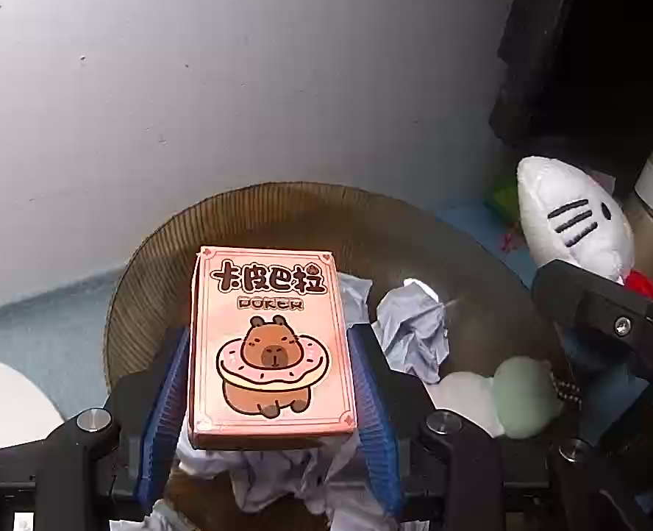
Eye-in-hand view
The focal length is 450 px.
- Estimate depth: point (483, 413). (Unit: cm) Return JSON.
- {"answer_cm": 24.6}
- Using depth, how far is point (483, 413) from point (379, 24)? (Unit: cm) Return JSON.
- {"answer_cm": 25.6}
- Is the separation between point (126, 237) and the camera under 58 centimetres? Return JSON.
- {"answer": true}
